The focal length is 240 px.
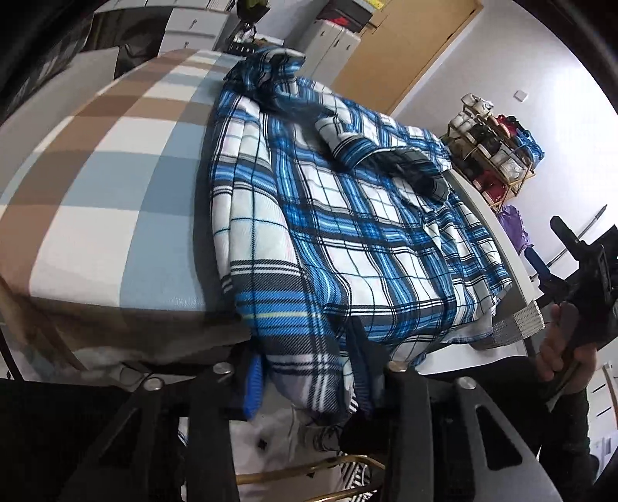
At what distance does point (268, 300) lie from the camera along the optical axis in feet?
0.342

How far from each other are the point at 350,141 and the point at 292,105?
0.100 metres

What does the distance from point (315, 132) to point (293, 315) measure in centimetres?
27.2

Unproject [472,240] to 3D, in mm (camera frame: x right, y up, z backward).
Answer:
(285, 39, -338)

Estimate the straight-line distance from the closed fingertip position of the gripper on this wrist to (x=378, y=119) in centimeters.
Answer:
40.6

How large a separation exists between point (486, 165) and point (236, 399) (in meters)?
1.615

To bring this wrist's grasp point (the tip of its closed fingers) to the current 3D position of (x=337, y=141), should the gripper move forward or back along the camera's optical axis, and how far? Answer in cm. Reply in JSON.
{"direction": "forward", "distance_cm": 12.8}

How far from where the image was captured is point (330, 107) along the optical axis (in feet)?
0.929

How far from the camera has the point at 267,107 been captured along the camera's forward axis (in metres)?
0.272

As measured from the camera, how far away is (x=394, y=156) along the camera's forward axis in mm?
307

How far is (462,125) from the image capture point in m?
1.109

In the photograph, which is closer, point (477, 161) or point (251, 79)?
point (251, 79)

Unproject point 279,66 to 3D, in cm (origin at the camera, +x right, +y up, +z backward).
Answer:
(-3.8, 26.5, -23.7)

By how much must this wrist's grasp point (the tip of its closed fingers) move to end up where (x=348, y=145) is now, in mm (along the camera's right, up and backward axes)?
(49, 173, -122)

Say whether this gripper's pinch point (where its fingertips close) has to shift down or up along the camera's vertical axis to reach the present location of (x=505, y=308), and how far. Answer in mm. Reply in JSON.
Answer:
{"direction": "down", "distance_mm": 66}

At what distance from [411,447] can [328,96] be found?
0.383 metres

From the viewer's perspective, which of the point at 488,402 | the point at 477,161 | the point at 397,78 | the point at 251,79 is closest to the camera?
the point at 488,402

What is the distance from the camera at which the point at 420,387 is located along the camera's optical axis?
0.067 meters

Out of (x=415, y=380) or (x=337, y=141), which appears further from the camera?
(x=337, y=141)

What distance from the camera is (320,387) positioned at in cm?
8.9

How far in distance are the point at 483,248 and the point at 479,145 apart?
3.987 feet

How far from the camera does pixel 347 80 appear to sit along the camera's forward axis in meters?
1.591

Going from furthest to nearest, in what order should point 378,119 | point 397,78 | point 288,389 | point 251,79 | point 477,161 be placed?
point 397,78, point 477,161, point 378,119, point 251,79, point 288,389

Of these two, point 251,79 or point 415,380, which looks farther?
point 251,79

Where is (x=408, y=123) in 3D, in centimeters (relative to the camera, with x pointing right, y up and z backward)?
(94.4, 131.0, -180.2)

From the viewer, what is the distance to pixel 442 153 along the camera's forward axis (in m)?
0.457
